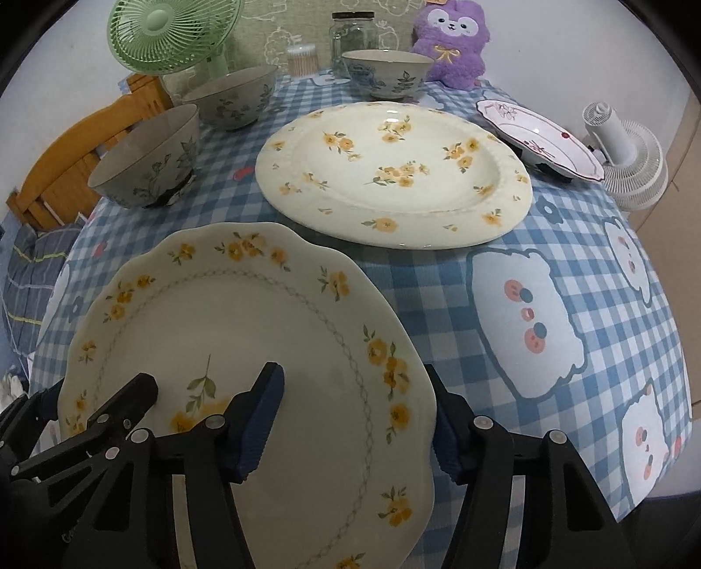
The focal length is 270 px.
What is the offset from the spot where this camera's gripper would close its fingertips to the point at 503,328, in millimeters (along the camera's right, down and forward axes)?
(87, -20, 7)

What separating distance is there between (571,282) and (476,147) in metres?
0.13

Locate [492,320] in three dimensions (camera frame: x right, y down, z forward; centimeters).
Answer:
(8.2, 1.1, 13.9)

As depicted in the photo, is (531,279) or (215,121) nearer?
(531,279)

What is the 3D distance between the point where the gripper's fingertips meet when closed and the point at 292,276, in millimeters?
56

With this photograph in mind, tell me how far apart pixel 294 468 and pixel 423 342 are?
0.291 ft

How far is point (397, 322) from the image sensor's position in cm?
10.3

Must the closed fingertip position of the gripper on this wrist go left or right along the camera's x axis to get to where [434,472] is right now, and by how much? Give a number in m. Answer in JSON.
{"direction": "right", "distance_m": 0.039}

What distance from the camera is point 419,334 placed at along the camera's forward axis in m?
0.14

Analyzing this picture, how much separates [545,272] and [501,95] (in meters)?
0.44

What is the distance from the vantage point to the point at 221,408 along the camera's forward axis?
0.12 m

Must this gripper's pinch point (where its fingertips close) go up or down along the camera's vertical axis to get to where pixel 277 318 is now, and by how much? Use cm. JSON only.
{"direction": "up", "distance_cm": 2.8}

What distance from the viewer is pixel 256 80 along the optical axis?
206 mm

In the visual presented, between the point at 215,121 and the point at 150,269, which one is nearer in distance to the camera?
the point at 150,269

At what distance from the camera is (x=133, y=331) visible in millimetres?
129

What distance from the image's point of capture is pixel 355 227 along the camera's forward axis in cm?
12.9

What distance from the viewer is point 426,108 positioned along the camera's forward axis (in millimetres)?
214

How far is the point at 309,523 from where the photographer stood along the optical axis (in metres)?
0.09

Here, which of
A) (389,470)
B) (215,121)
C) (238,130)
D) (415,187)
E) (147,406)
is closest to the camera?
(389,470)

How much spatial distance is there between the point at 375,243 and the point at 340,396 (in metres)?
0.07

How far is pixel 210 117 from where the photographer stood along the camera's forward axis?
0.742 feet

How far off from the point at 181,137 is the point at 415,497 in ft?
0.87

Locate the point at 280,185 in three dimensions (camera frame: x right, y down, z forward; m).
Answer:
(-0.042, -0.070, 0.151)

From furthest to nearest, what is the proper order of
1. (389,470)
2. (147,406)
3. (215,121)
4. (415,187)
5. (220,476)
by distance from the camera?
(215,121)
(415,187)
(147,406)
(389,470)
(220,476)

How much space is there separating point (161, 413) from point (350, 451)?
105 millimetres

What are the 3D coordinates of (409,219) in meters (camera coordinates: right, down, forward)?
(0.031, -0.041, 0.131)

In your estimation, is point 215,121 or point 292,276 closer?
point 292,276
